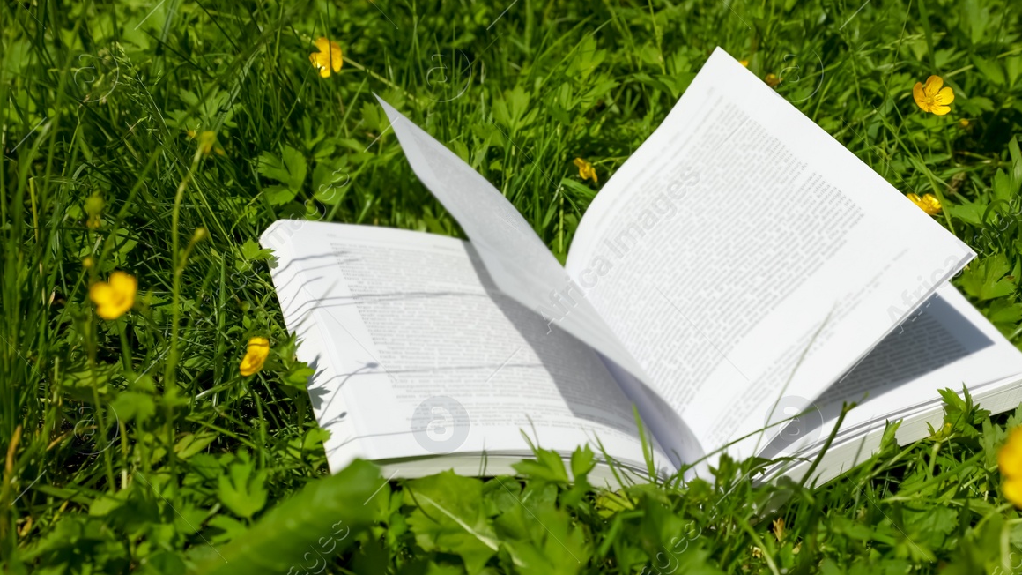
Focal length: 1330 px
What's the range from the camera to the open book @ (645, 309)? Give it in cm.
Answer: 50.9 centimetres.
